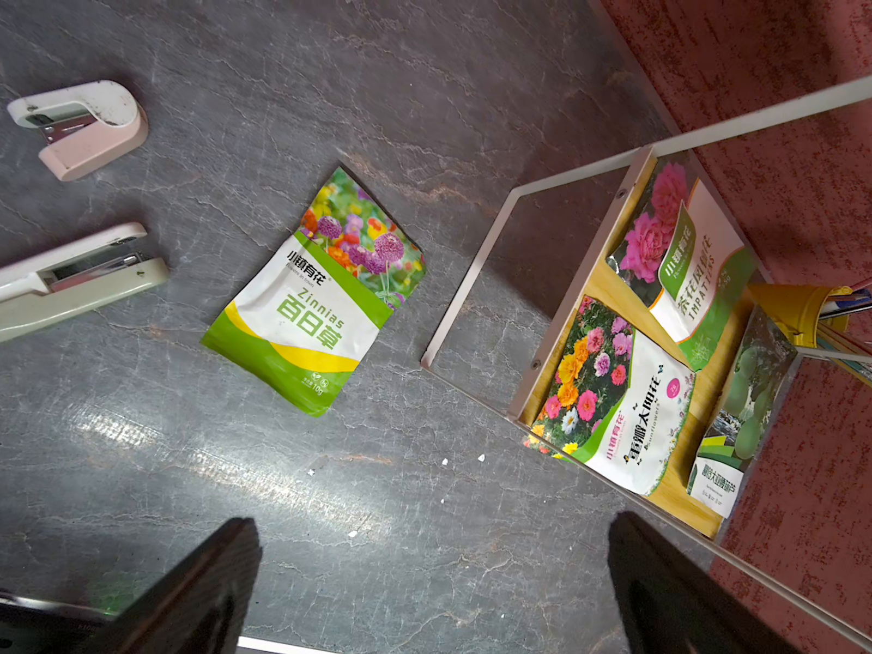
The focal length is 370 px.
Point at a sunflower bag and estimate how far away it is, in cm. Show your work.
Location: (296, 328)
Endpoints: (261, 378), (387, 214)
Size in the image = sqrt((387 - 261)^2 + (378 - 214)^2) = 207 px
True size ≈ 17.3 cm
Distance from the camera = focal length * true size / size in the image = 370 * 17.3 / 207 = 30.9 cm
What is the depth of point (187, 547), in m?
0.31
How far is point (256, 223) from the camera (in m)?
0.30
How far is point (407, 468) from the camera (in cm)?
38.9
